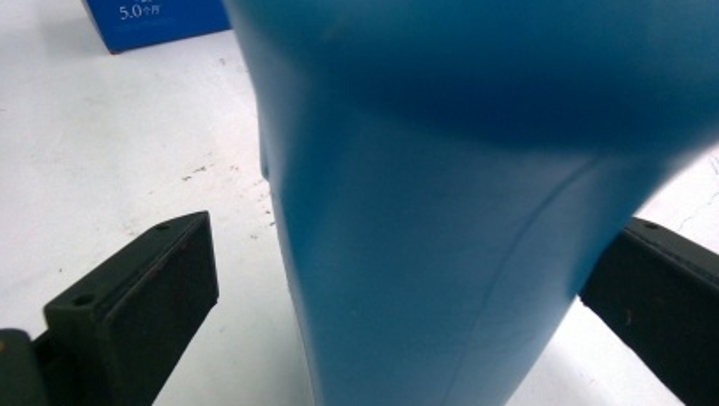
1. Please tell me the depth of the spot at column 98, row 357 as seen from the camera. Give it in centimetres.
about 5.6 centimetres
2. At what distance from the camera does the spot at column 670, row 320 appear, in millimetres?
about 74 millimetres
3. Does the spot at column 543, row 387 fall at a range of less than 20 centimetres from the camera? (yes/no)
yes
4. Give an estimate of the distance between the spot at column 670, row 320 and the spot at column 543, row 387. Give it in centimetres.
about 10.3 centimetres
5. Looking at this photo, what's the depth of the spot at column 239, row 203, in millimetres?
about 223 millimetres
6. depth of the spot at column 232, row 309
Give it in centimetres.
about 17.7 centimetres
